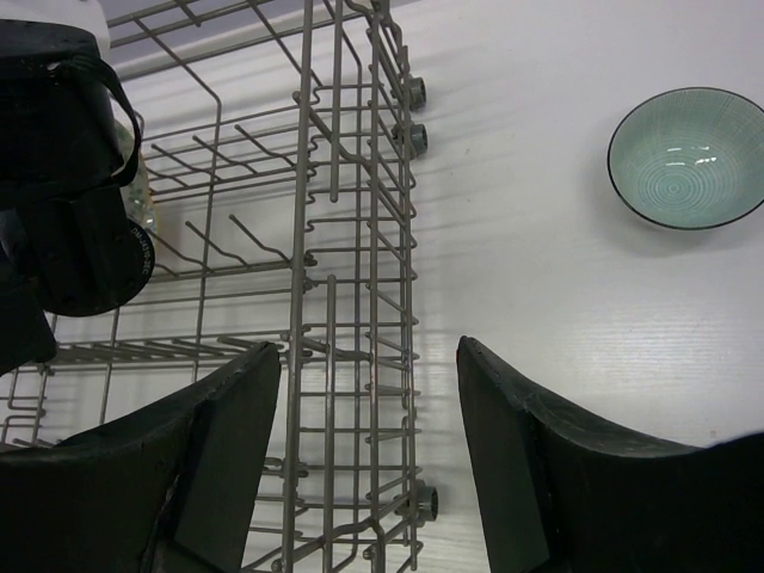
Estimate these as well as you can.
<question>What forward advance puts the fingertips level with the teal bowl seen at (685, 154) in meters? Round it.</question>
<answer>I'd say 0.23m.</answer>
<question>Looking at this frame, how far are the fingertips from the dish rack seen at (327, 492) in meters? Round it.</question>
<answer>It's 0.11m.</answer>
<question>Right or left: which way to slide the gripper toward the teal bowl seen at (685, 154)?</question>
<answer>That's right.</answer>
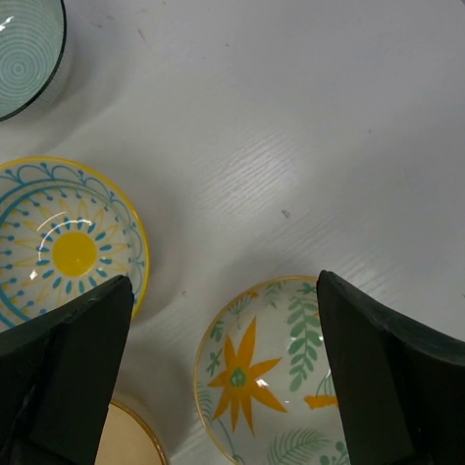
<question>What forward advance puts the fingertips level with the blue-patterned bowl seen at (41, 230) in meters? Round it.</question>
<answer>I'd say 0.09m.</answer>
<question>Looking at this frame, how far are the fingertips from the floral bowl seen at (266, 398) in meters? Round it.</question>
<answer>It's 0.15m.</answer>
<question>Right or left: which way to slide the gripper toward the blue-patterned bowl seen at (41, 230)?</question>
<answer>That's left.</answer>
